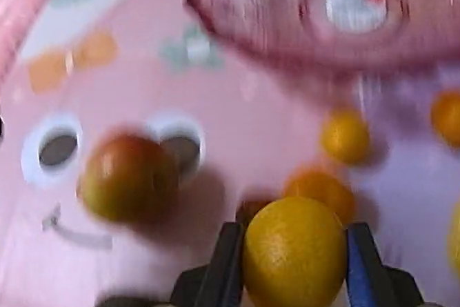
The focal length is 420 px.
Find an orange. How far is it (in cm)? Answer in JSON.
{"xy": [455, 114], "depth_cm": 26.2}
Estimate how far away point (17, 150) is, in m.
0.326
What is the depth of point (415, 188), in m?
0.274
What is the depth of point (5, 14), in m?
0.660
